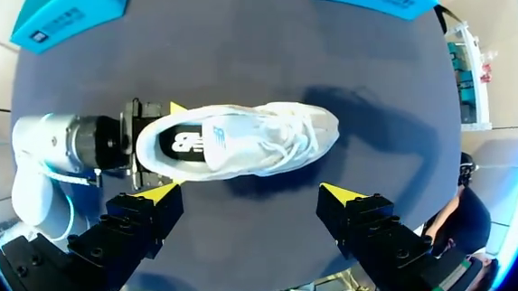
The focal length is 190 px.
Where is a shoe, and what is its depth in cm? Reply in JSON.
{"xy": [224, 141], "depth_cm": 21.4}
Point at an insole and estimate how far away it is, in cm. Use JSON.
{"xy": [180, 141], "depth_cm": 25.5}
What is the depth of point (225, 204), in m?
0.299
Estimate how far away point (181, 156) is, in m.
0.257
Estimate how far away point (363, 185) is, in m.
0.327
